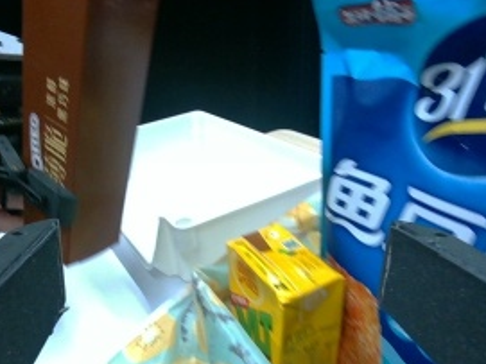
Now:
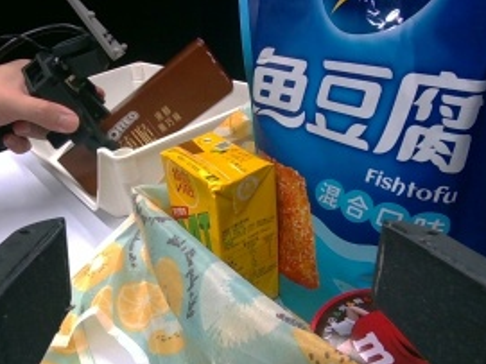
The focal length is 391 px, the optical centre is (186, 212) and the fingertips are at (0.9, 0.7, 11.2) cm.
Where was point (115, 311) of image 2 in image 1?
out of view
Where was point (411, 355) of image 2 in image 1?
out of view
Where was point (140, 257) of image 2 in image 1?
[192, 330]
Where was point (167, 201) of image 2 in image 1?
[226, 285]
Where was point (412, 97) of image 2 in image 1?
out of view
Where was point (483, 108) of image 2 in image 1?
out of view
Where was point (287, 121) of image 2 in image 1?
[363, 236]
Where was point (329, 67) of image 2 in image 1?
[414, 195]
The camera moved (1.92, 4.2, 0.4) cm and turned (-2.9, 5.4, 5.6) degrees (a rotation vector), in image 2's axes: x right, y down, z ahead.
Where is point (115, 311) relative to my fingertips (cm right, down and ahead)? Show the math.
Same point in image 1: out of view, so can't triangulate
Depth by eye ≈ 25.2 cm
Right of the camera = (x - centre x) * depth / focal length = (115 - 186) * 25.2 / 391 = -4.6 cm
Down from the camera = (y - centre y) * depth / focal length = (311 - 212) * 25.2 / 391 = 6.4 cm
From the fingertips = (right, down, depth) - fingertips = (-4.6, 6.4, 25.2) - (0.9, 0.7, 11.2) = (-5.5, 5.7, 14.0) cm
Between the fingers? no
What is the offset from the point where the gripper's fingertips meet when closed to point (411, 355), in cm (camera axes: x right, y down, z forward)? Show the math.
Same point in image 1: out of view, so can't triangulate
Depth by eye ≈ 13.8 cm
Right of the camera = (x - centre x) * depth / focal length = (411 - 186) * 13.8 / 391 = 7.9 cm
Down from the camera = (y - centre y) * depth / focal length = (355 - 212) * 13.8 / 391 = 5.0 cm
From the fingertips = (right, down, depth) - fingertips = (7.9, 5.0, 13.8) - (0.9, 0.7, 11.2) = (7.0, 4.3, 2.6) cm
Between the fingers? no
